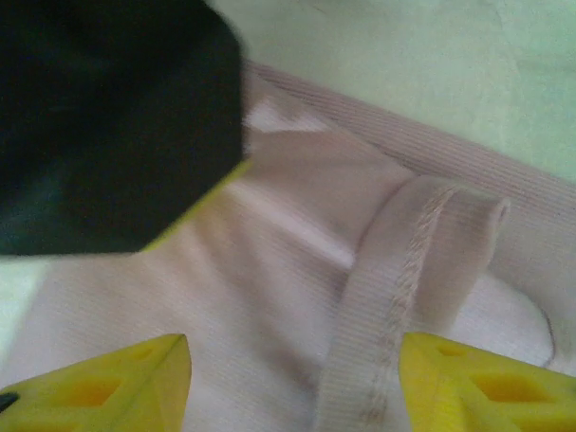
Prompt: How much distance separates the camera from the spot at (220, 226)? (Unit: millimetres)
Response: Around 135 millimetres.

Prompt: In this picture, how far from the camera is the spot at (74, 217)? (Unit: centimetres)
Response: I'd estimate 6 centimetres.

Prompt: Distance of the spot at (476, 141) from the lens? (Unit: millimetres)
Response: That's 133 millimetres.

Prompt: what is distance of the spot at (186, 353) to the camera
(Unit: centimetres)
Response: Close to 9 centimetres.

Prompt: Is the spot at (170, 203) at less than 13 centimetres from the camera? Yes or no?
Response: Yes

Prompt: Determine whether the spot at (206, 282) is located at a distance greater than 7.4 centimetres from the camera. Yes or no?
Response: Yes

